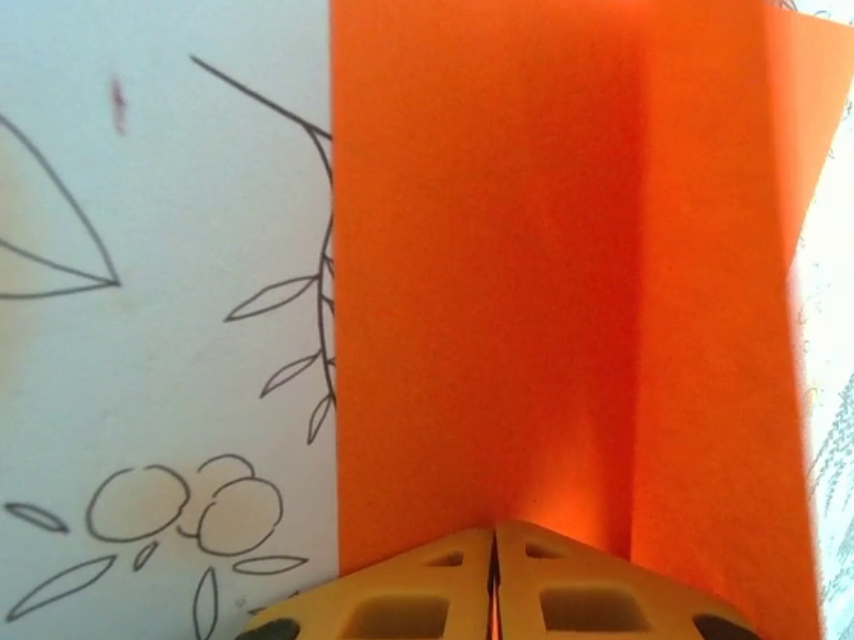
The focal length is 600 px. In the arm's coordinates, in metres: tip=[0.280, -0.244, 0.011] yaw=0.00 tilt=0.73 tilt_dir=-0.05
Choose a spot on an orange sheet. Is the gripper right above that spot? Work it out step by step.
Orange sheet: pixel (494, 122)
Spot straight below the gripper: (488, 547)
Gap right in the picture: about 0.002 m
Gap up in the picture: about 0.064 m
Picture right, in the arm's axes = (cos(yaw), sin(yaw)) = (cos(0.00), sin(0.00)) = (1.000, 0.000)
Picture up, in the arm's axes = (-sin(yaw), cos(yaw)) = (0.000, 1.000)
Move = gap right * picture right + gap up * picture up = 0.002 * (1.000, 0.000) + 0.064 * (0.000, 1.000) = (0.002, 0.064) m
Goal = tip + move = (0.280, -0.244) + (0.002, 0.064) = (0.282, -0.180) m
Distance to move = sqrt(0.002^2 + 0.064^2) = 0.064 m
Lined up (within 0.02 m)? 0.064 >= 0.02, so no
